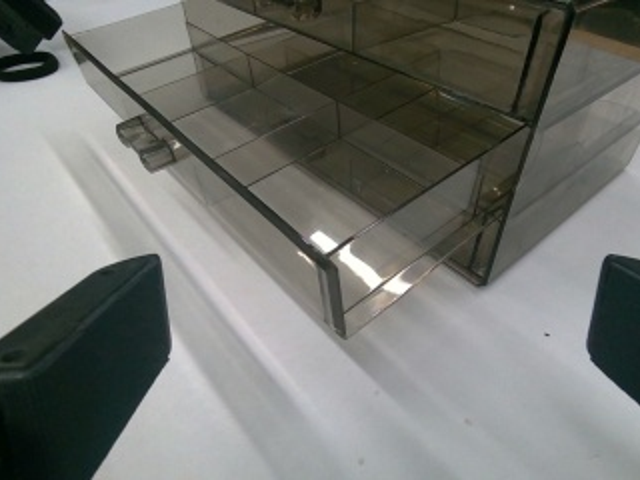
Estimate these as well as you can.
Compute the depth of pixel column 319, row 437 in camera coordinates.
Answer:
0.131 metres.
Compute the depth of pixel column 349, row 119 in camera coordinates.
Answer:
0.190 metres.
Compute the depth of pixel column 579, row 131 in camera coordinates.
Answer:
0.148 metres.
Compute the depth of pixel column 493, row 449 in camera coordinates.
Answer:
0.126 metres.
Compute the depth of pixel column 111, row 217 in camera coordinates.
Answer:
0.216 metres.
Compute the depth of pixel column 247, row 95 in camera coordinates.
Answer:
0.252 metres.
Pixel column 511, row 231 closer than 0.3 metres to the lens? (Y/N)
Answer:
Y.
